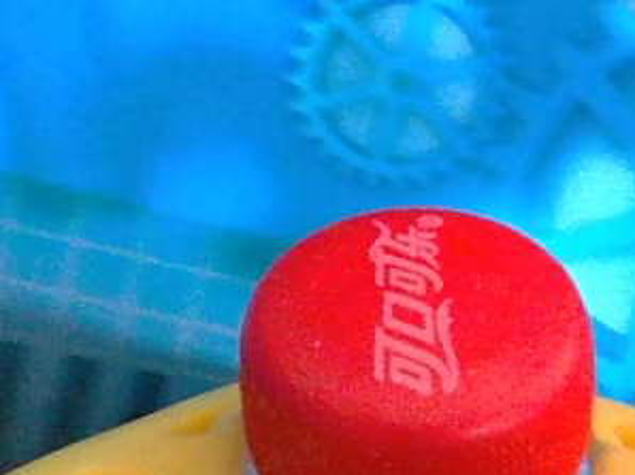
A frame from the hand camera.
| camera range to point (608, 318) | 52 centimeters |
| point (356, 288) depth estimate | 7 centimeters |
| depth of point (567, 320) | 7 centimeters |
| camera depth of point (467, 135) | 47 centimeters |
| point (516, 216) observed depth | 49 centimeters |
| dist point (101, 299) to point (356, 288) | 46 centimeters |
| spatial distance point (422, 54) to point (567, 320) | 40 centimeters |
